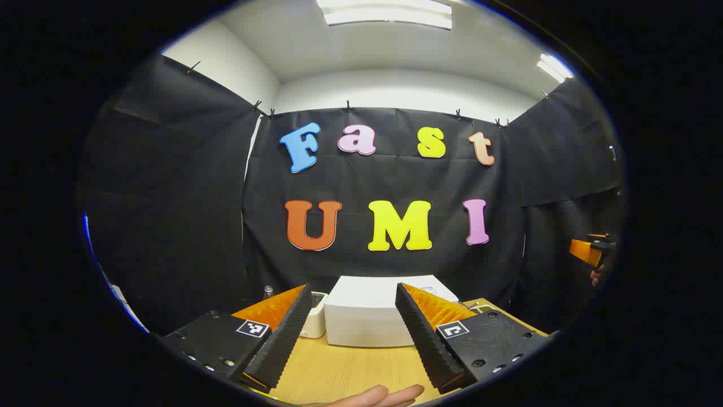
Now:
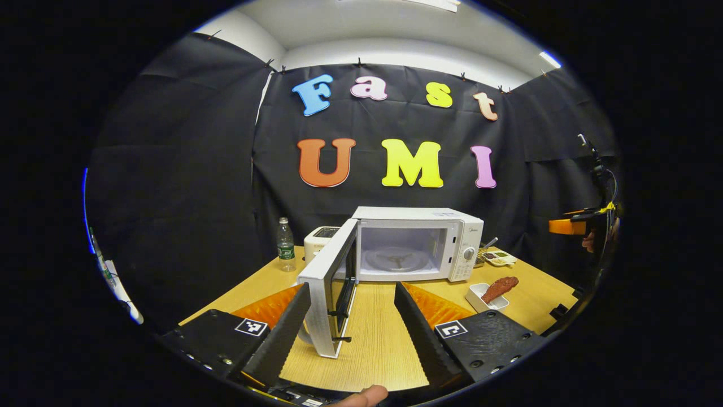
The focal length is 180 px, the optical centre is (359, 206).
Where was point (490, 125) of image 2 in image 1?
[486, 170]
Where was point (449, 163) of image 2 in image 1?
[440, 222]
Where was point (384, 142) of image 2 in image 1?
[371, 205]
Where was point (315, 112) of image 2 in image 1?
[302, 169]
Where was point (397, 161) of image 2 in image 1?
[385, 224]
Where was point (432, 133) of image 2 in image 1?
[423, 189]
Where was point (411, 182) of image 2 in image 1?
[398, 246]
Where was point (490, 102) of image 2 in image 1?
[487, 142]
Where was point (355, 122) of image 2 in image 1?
[342, 181]
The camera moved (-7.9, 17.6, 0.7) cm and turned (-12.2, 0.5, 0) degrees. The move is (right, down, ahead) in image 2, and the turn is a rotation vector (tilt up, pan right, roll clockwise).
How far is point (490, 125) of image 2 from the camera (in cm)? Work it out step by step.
Match in image 1: (486, 170)
Lens distortion: too large to triangulate
Depth by eye ≈ 85.5 cm
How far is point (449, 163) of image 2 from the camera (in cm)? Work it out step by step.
Match in image 1: (440, 222)
Lens distortion: too large to triangulate
Depth by eye ≈ 91.8 cm
